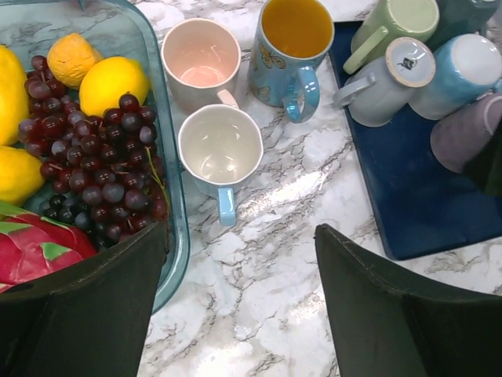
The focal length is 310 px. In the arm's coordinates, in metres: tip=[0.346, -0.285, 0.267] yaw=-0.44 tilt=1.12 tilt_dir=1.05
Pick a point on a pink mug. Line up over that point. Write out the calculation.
Pink mug: at (199, 53)
Where the gripper would land: (218, 253)
Gap right in the picture ≈ -0.031 m
Gap up in the picture ≈ 0.233 m
Picture right, in the arm's axes = (cos(yaw), sin(yaw)) = (cos(-0.44), sin(-0.44)) = (0.905, -0.426)
Picture up, in the arm's axes = (-sin(yaw), cos(yaw)) = (0.426, 0.905)
Move = gap right × picture right + gap up × picture up = -0.031 × (0.905, -0.426) + 0.233 × (0.426, 0.905) = (0.071, 0.224) m
Goal = tip + move = (0.346, -0.285) + (0.071, 0.224) = (0.417, -0.061) m
Length of the move = √(0.071² + 0.224²) = 0.235 m
Lined up already (within 0.02 m)? 0.235 ≥ 0.02, so no
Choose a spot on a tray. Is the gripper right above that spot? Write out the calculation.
Tray: at (429, 208)
Where the gripper would land: (218, 253)
Gap right in the picture ≈ 0.296 m
Gap up in the picture ≈ 0.062 m
Picture right, in the arm's axes = (cos(yaw), sin(yaw)) = (cos(-0.44), sin(-0.44)) = (0.905, -0.426)
Picture up, in the arm's axes = (-sin(yaw), cos(yaw)) = (0.426, 0.905)
Move = gap right × picture right + gap up × picture up = 0.296 × (0.905, -0.426) + 0.062 × (0.426, 0.905) = (0.294, -0.070) m
Goal = tip + move = (0.346, -0.285) + (0.294, -0.070) = (0.640, -0.355) m
Length of the move = √(0.294² + (-0.070)²) = 0.302 m
Lined up (within 0.02 m)? 0.302 ≥ 0.02, so no
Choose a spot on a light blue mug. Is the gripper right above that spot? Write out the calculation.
Light blue mug: at (469, 60)
Where the gripper would land: (218, 253)
Gap right in the picture ≈ 0.305 m
Gap up in the picture ≈ 0.234 m
Picture right, in the arm's axes = (cos(yaw), sin(yaw)) = (cos(-0.44), sin(-0.44)) = (0.905, -0.426)
Picture up, in the arm's axes = (-sin(yaw), cos(yaw)) = (0.426, 0.905)
Move = gap right × picture right + gap up × picture up = 0.305 × (0.905, -0.426) + 0.234 × (0.426, 0.905) = (0.376, 0.082) m
Goal = tip + move = (0.346, -0.285) + (0.376, 0.082) = (0.722, -0.203) m
Length of the move = √(0.376² + 0.082²) = 0.385 m
Lined up (within 0.02 m)? 0.385 ≥ 0.02, so no
